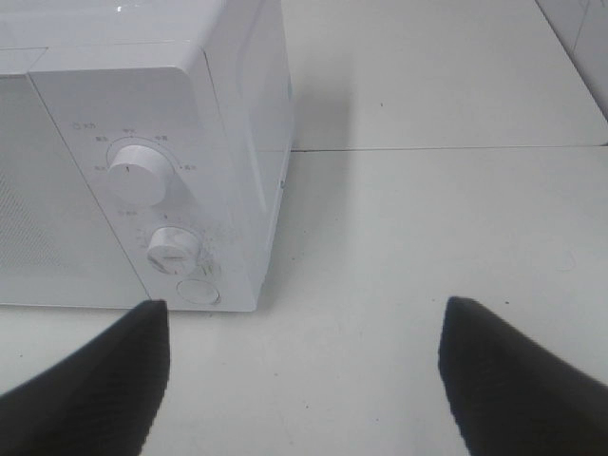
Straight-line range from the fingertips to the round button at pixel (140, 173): 20.5 cm.
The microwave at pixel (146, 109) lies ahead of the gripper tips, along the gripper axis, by 18.1 cm.
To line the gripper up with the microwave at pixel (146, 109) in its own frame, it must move 2.7 cm up.
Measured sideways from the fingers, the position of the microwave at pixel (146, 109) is 8.8 cm to the left.
